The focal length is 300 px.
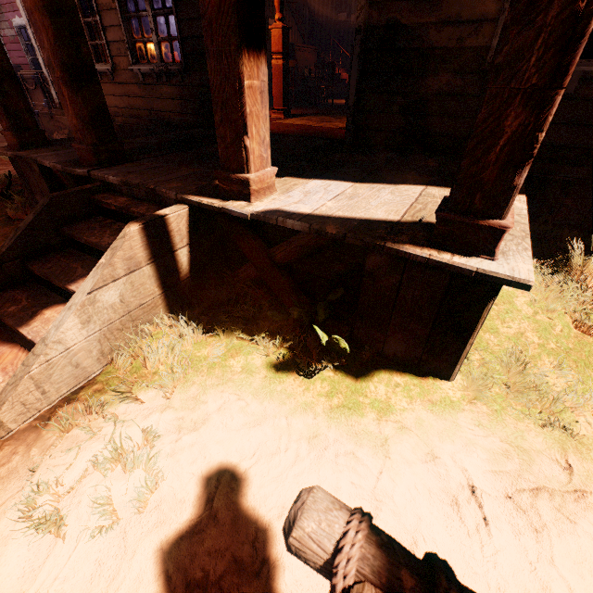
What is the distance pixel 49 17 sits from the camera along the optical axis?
8.02ft

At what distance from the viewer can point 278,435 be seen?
1820mm

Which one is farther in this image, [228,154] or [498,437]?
[228,154]

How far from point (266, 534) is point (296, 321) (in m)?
1.45

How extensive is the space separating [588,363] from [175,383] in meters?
2.94

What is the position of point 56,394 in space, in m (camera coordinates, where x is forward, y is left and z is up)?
(1.99, 1.61, -0.66)

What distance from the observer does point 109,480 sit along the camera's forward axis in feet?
5.27

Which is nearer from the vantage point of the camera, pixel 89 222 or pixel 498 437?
pixel 498 437

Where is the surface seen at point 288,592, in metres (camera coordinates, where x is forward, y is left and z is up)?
(1.28, 0.03, -1.28)

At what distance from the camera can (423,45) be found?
134 inches

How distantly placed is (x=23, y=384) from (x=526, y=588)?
110 inches

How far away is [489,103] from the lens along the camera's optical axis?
1336 mm

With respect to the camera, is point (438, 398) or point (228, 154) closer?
point (438, 398)

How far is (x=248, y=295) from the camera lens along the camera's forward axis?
2.89 meters

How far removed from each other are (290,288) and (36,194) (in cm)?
410

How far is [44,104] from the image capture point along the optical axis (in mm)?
9055

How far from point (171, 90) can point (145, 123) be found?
1.04 meters

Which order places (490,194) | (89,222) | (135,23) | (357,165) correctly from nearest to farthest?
(490,194) < (89,222) < (357,165) < (135,23)

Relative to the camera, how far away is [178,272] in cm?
257

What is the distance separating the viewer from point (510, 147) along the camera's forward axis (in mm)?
1376

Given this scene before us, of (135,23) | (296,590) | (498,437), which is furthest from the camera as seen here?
(135,23)

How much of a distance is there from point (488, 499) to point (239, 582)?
130 centimetres

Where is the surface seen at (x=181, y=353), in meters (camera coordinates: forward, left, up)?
(2.32, 0.90, -0.45)
